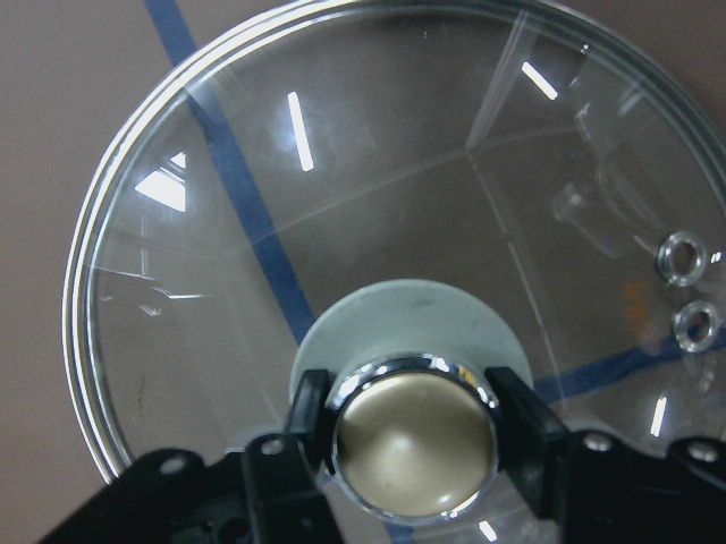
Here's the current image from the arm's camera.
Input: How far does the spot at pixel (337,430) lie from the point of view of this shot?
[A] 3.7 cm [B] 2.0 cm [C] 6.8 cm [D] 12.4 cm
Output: D
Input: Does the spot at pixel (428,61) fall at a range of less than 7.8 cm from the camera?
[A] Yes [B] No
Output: B
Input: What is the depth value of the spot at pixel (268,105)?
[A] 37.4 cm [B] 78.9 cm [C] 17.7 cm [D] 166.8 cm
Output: C
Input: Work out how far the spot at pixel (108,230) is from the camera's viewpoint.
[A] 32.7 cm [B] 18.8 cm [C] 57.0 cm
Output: B
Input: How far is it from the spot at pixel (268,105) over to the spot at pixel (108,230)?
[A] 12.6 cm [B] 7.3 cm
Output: B
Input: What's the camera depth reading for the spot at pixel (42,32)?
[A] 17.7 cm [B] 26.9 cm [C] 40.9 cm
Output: A
